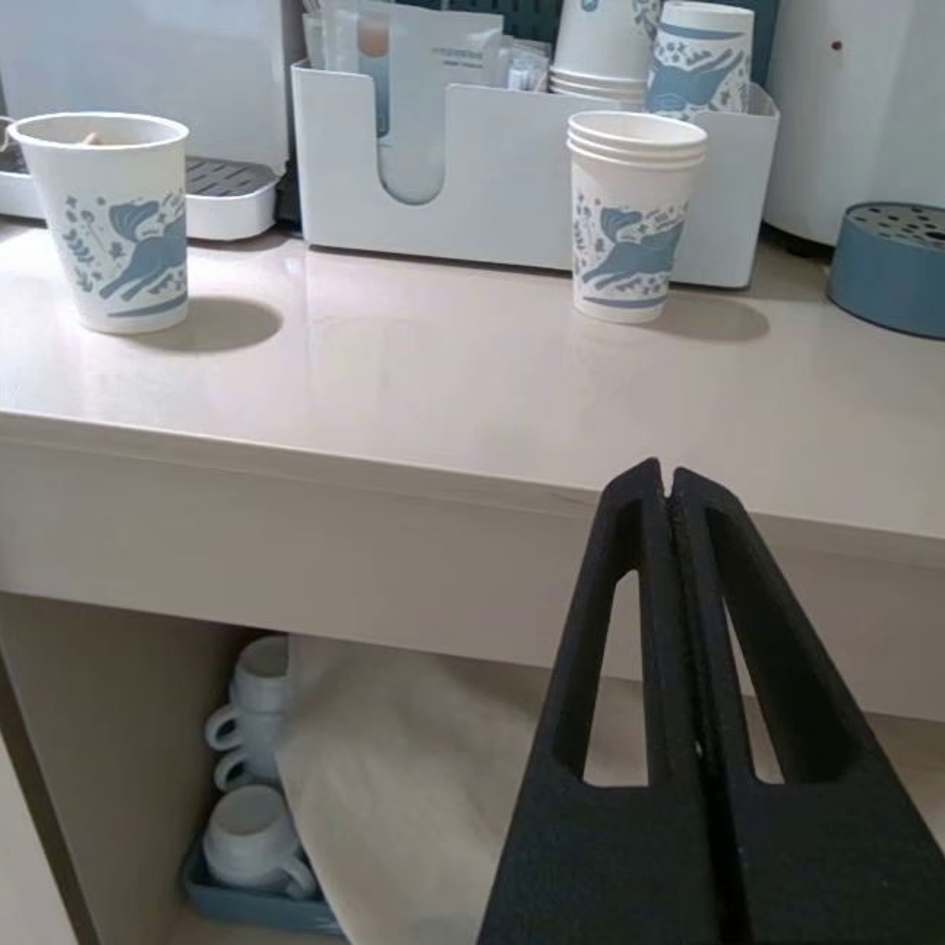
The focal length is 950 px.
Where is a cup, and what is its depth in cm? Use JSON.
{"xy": [106, 158], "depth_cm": 41.3}
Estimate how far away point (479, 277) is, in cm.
57.3
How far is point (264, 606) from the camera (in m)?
0.440
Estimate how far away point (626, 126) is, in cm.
51.3
